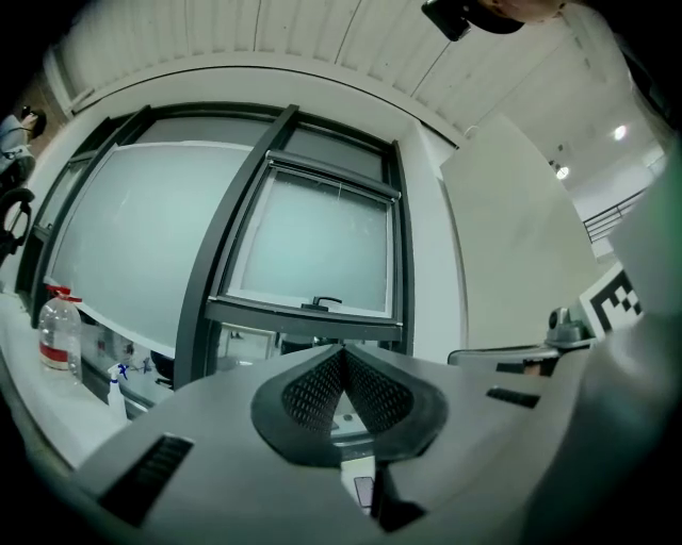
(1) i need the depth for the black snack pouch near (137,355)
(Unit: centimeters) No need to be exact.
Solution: I can't spot any black snack pouch.
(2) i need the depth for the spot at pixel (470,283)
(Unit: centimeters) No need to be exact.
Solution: Around 48 cm.
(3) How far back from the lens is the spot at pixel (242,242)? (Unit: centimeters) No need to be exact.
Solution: Around 66 cm.
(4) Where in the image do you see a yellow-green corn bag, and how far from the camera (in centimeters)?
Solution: I don't see any yellow-green corn bag in this image.
